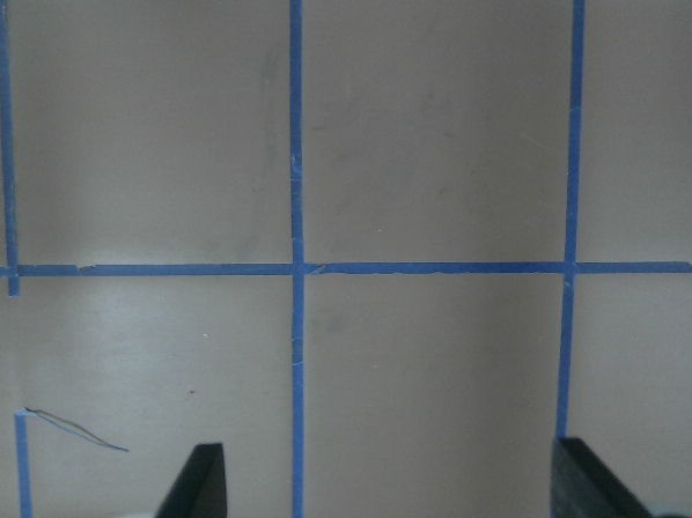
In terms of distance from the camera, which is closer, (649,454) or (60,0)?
(60,0)

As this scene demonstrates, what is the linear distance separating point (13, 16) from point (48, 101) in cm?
7.3

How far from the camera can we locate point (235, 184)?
45.7 centimetres

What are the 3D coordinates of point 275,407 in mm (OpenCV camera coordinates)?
(-63, 133, 479)

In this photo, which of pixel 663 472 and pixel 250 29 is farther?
pixel 663 472

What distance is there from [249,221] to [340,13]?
0.19 m

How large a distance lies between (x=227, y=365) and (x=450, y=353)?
198 mm

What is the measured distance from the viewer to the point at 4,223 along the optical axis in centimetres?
45.7

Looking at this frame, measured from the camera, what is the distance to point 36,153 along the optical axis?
451mm

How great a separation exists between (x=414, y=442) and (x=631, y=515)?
0.39 m

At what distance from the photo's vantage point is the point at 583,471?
0.412 feet

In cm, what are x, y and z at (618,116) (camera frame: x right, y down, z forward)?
(23.4, -12.3, 45.6)

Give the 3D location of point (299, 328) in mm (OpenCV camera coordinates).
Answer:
(-41, 62, 472)

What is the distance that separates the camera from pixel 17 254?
0.46m

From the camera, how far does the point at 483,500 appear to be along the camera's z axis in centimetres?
49.2

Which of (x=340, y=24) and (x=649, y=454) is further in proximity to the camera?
(x=649, y=454)

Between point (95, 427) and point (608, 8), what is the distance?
0.57 meters

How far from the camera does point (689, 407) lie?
486 mm

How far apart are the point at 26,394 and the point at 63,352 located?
5.2 centimetres

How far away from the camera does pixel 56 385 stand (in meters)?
0.47

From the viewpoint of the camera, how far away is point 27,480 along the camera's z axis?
0.48 meters
